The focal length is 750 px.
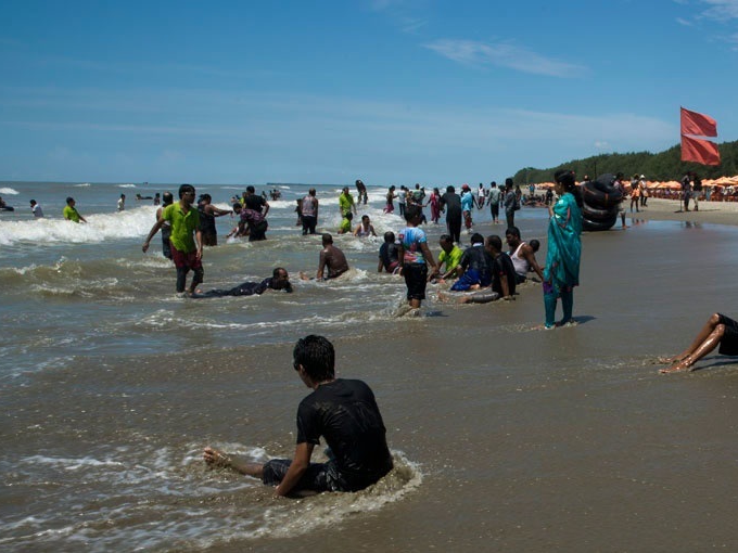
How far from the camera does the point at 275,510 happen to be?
12.6ft

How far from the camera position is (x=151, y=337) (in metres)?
8.57

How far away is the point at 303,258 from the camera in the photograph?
18923 mm

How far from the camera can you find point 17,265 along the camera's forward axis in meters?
17.6

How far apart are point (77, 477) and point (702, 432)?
3675 millimetres

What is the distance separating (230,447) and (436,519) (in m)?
1.76

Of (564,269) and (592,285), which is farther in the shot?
(592,285)

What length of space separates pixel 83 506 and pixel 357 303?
23.9 feet

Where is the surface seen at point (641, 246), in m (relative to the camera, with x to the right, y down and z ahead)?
(6.42, -0.70, 17.41)

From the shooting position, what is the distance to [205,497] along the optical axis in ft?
13.3

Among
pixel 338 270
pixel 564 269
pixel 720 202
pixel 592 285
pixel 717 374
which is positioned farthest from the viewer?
pixel 720 202

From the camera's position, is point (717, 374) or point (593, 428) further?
point (717, 374)

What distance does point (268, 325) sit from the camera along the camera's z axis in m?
9.24

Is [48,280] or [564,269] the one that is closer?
[564,269]

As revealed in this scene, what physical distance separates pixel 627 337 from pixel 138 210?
3635cm

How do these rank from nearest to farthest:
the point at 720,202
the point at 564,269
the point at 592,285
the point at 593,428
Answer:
the point at 593,428 < the point at 564,269 < the point at 592,285 < the point at 720,202

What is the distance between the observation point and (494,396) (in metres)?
5.55

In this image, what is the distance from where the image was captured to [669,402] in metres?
5.04

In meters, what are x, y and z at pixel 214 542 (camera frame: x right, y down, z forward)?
(-0.70, 1.21, 3.45)

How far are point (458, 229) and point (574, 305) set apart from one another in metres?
12.3

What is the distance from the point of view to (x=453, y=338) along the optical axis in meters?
7.94

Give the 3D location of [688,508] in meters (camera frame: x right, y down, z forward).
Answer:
(1.49, 1.08, 3.43)

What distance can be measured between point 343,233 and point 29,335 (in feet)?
56.7
